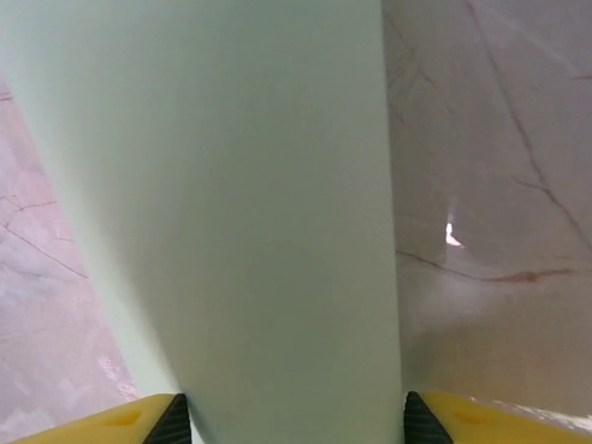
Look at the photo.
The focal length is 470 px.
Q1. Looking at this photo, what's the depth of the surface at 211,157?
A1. approx. 86 mm

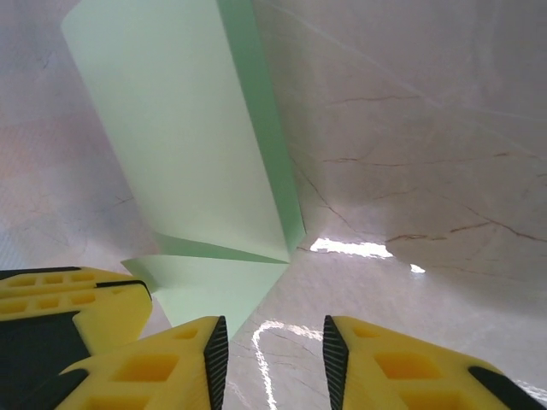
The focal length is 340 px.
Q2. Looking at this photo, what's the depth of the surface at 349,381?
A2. approx. 66 mm

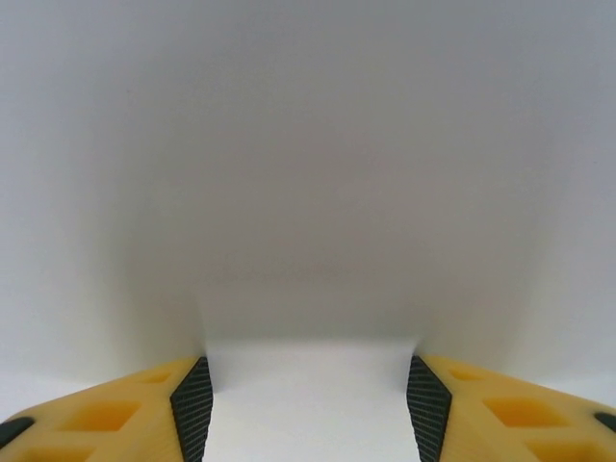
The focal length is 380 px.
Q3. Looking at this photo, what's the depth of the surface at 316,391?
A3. approx. 94 mm

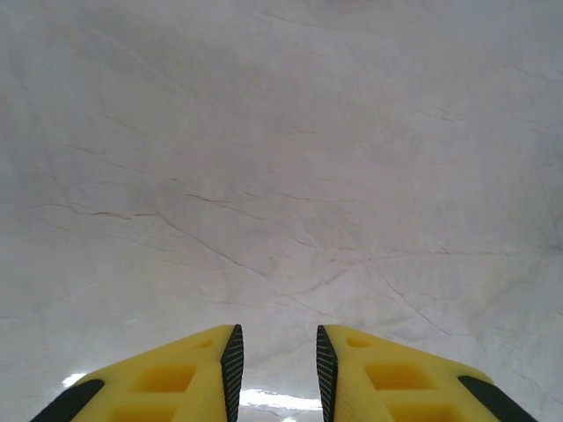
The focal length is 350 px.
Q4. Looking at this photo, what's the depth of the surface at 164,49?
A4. approx. 158 mm

